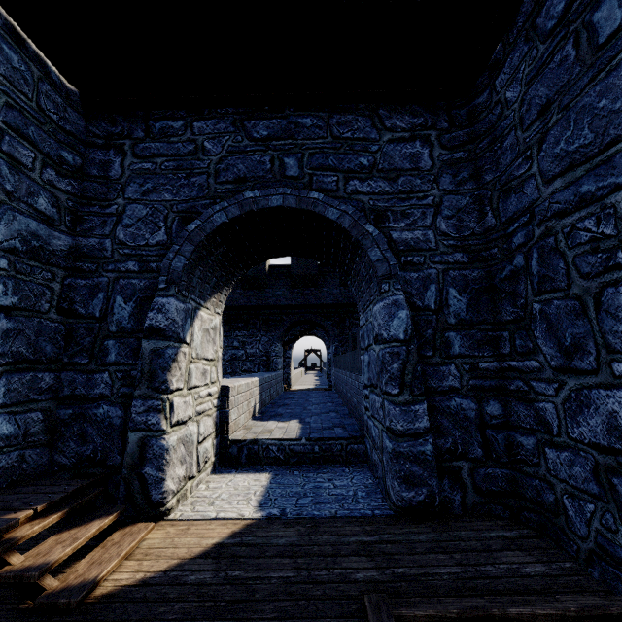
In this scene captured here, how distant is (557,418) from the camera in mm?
3262

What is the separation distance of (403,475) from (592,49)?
4.61 meters

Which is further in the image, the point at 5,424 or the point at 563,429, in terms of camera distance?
the point at 5,424

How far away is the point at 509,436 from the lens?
3.89 m

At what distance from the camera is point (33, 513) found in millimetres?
2904

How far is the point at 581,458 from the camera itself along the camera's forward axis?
2973mm

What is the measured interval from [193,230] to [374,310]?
286 centimetres

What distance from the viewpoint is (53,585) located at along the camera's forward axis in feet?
8.35

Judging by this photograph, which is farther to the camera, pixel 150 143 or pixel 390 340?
pixel 150 143

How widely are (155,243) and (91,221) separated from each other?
98cm

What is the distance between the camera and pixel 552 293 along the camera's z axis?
10.8ft

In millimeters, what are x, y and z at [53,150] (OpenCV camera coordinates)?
(-3494, -2186, 4227)

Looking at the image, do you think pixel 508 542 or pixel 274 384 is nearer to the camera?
pixel 508 542

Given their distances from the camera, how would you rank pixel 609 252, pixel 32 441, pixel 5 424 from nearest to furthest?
1. pixel 609 252
2. pixel 5 424
3. pixel 32 441

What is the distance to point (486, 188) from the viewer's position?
434 centimetres

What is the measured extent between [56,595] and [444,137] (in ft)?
22.0

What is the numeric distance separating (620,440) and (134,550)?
4671 mm

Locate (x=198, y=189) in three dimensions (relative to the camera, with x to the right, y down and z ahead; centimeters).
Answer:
(-167, -182, 464)

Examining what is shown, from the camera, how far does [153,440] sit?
150 inches

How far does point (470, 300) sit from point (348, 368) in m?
5.10

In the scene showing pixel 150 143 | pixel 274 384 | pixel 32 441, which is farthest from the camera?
pixel 274 384

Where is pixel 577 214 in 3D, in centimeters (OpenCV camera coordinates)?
(253, -92, 295)

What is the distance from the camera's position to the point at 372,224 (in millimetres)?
4512
